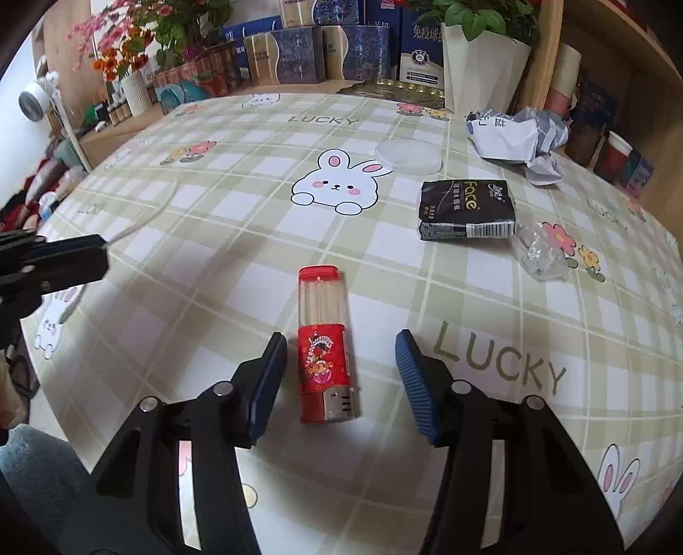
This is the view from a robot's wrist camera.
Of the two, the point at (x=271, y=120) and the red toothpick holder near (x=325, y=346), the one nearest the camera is the red toothpick holder near (x=325, y=346).
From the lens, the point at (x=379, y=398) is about 112 millimeters away.
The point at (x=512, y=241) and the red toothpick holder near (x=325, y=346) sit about 152 millimeters from each other.
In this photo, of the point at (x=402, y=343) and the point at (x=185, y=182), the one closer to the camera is the point at (x=402, y=343).
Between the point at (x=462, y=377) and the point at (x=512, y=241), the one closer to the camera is the point at (x=462, y=377).
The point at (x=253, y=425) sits 67 millimeters from the camera.
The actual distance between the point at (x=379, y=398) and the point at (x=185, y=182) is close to 261 millimeters.
